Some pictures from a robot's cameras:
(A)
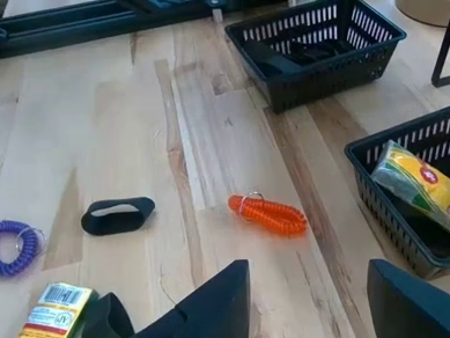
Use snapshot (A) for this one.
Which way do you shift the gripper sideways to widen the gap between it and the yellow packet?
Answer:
right
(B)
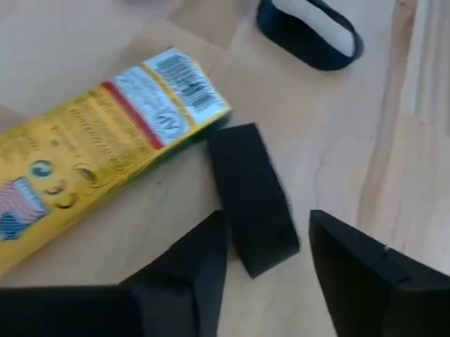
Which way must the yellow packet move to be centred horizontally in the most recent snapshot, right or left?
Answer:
right
